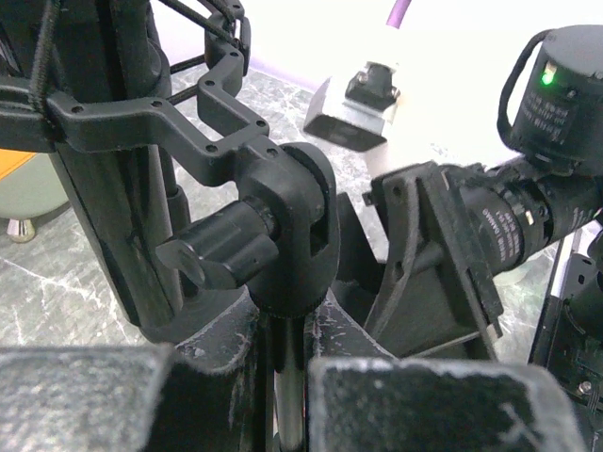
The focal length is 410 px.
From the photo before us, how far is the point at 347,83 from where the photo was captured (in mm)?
211

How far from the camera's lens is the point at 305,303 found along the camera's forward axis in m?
0.102

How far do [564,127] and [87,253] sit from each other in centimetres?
45.5

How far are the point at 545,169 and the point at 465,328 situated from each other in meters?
0.100

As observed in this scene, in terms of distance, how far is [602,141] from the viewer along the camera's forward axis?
0.189 meters

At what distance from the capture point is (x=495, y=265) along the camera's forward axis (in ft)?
0.670

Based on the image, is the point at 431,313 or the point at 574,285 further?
the point at 574,285

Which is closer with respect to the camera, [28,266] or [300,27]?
[28,266]

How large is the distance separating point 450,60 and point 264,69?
381 mm

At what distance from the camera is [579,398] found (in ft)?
1.199

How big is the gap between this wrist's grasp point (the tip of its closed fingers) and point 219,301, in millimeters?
275

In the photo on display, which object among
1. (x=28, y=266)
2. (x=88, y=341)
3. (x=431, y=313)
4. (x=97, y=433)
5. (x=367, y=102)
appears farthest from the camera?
(x=28, y=266)

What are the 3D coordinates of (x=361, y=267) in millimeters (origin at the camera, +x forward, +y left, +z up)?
(245, -36, -25)

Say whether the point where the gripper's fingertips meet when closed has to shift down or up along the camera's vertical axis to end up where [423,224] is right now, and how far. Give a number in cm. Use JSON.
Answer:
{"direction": "up", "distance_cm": 1.9}

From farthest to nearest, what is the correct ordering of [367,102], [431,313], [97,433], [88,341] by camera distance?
[88,341], [367,102], [431,313], [97,433]

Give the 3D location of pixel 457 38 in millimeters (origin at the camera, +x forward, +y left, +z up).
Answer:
(599, -234, 281)

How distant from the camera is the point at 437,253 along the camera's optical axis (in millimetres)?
177

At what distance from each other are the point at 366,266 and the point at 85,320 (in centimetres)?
29.9

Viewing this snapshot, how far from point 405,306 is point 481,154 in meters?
0.558

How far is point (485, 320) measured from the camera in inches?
7.37

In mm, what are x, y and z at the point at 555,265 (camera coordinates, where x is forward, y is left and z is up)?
(491, -315, -49)

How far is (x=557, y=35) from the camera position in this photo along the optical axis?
0.193m

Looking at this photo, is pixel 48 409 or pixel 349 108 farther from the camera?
pixel 349 108

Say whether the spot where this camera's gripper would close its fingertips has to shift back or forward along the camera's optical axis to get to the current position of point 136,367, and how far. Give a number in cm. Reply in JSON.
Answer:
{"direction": "back", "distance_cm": 11.4}

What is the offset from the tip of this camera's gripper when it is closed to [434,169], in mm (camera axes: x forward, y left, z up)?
(28, -60, 43)

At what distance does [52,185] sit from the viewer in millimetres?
450
